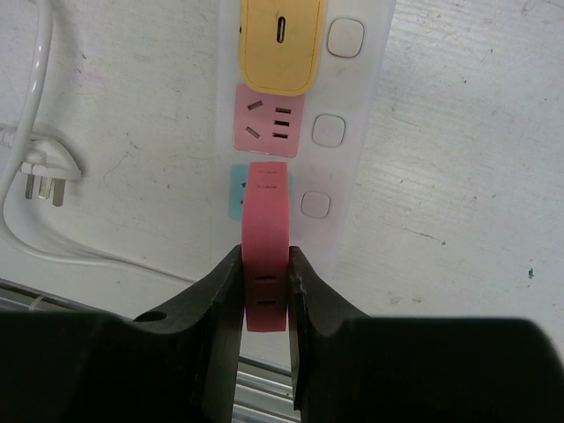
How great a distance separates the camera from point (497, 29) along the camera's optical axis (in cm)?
16.8

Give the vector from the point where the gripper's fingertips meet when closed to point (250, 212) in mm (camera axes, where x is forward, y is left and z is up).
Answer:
(-31, 4, 18)

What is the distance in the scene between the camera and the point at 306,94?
0.165m

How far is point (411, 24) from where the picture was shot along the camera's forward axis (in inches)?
6.76

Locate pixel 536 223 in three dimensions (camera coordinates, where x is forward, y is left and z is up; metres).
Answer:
(0.209, -0.155, -0.004)

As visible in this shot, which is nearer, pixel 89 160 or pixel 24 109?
pixel 24 109

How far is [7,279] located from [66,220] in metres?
0.098

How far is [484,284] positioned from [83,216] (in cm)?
28.8

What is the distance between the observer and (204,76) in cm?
19.6

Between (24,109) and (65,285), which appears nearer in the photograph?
(24,109)

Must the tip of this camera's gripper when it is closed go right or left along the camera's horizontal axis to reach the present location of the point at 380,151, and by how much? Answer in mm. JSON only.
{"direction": "right", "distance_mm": 64}

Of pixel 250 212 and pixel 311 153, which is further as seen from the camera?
pixel 311 153

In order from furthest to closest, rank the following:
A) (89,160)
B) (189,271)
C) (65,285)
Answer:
(65,285) → (189,271) → (89,160)

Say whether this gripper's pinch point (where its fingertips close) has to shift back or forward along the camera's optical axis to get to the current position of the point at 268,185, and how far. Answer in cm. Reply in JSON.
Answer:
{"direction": "back", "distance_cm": 2.0}

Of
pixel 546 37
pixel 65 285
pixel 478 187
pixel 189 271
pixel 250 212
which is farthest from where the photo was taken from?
pixel 65 285

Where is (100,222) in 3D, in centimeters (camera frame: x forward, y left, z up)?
(25.2, 13.3, -0.4)

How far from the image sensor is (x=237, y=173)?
0.617ft

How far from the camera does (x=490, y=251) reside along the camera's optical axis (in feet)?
0.726

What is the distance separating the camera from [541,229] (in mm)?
210

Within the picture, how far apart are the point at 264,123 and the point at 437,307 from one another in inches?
7.05

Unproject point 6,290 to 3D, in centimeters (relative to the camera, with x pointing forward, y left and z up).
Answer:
(30.1, 24.3, -6.5)

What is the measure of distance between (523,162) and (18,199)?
13.33 inches

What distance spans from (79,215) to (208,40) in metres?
0.158

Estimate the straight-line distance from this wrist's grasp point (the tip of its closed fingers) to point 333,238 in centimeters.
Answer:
6.1

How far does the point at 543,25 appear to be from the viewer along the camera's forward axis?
0.165 meters

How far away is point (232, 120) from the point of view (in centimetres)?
17.6
